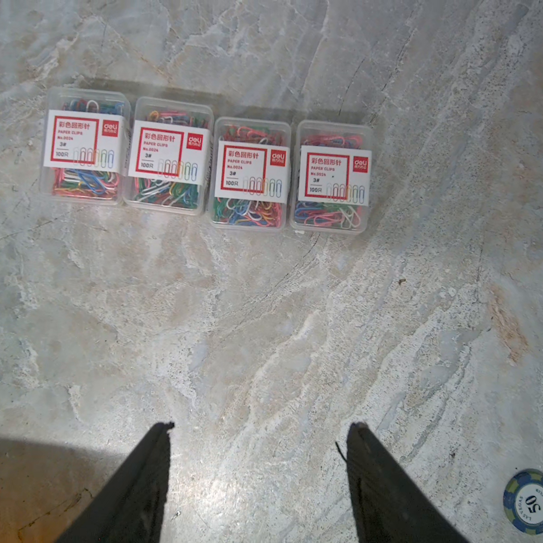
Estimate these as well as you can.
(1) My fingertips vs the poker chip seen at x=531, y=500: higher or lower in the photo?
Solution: higher
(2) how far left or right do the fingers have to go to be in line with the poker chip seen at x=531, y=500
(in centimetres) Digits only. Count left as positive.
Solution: -20
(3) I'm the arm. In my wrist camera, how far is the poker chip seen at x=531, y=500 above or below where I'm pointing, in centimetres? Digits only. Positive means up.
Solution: -15
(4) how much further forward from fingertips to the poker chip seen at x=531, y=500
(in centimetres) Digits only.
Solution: 7
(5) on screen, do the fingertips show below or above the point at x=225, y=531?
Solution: above
